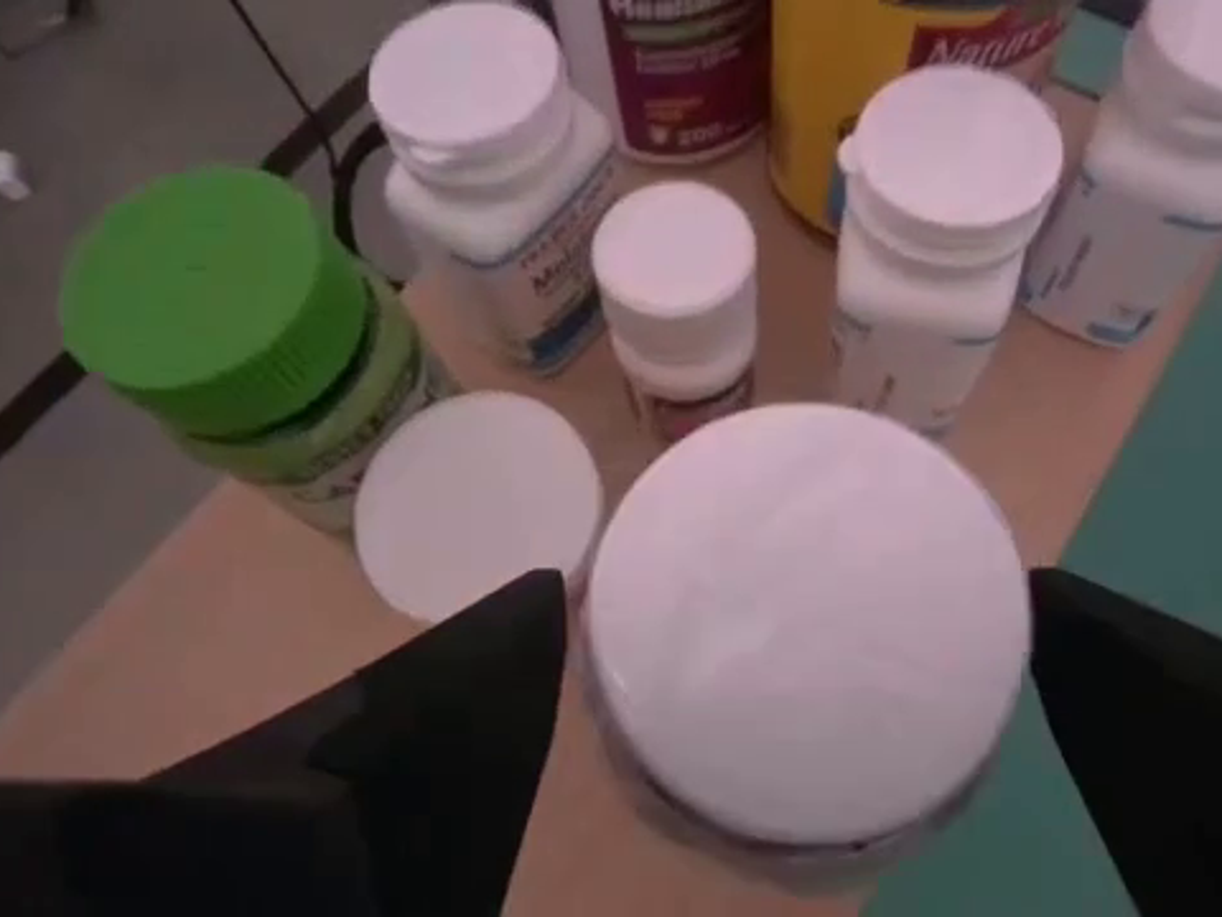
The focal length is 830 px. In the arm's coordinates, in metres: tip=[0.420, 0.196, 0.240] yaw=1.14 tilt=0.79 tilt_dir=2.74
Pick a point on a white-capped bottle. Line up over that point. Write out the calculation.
White-capped bottle: at (808, 625)
Going straight down, the gripper lands at: (798, 609)
Gap right in the image ≈ 0.000 m
Gap up in the image ≈ -0.007 m
Image right, in the arm's axes = (cos(yaw), sin(yaw)) = (cos(1.14), sin(1.14)) = (0.418, 0.909)
Image up, in the arm's axes = (-sin(yaw), cos(yaw)) = (-0.909, 0.418)
Move = gap right · image right + gap up · image up = 0.000 · (0.418, 0.909) + (-0.007) · (-0.909, 0.418) = (0.006, -0.003) m
New position = tip + move = (0.420, 0.196) + (0.006, -0.003) = (0.426, 0.193) m
Distance to move = √(0.006² + (-0.003)²) = 0.007 m
Lined up before moving (within 0.02 m)? 0.007 < 0.02, so yes
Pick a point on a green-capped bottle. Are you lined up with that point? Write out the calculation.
Green-capped bottle: at (222, 291)
Going straight down, the gripper lands at: (798, 609)
Gap right in the image ≈ -0.084 m
Gap up in the image ≈ 0.047 m
Image right, in the arm's axes = (cos(yaw), sin(yaw)) = (cos(1.14), sin(1.14)) = (0.418, 0.909)
Image up, in the arm's axes = (-sin(yaw), cos(yaw)) = (-0.909, 0.418)
Move = gap right · image right + gap up · image up = -0.084 · (0.418, 0.909) + 0.047 · (-0.909, 0.418) = (-0.078, -0.057) m
New position = tip + move = (0.420, 0.196) + (-0.078, -0.057) = (0.342, 0.139) m
Distance to move = √((-0.078)² + (-0.057)²) = 0.097 m
Lined up (within 0.02 m)? 0.097 ≥ 0.02, so no
